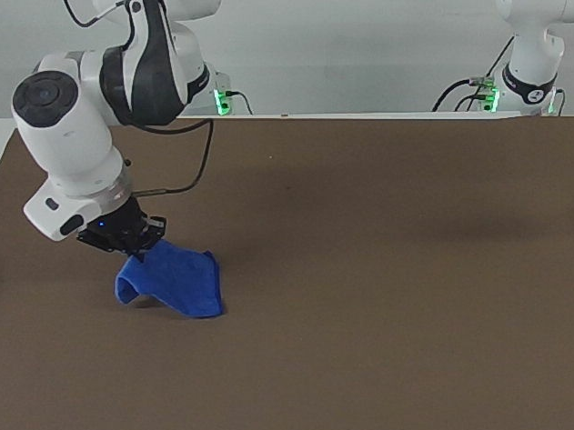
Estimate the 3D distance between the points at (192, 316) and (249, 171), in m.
0.339
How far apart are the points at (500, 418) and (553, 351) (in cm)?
15.4
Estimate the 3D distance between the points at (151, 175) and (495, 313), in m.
0.728
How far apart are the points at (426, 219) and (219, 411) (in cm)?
50.9
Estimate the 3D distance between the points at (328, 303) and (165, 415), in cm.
31.4
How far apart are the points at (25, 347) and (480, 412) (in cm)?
74.4
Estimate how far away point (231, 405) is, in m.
0.868
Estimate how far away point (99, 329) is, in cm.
93.9
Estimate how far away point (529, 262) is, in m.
1.034
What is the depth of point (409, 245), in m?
1.048
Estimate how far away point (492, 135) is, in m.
1.224
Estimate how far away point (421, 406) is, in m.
0.874
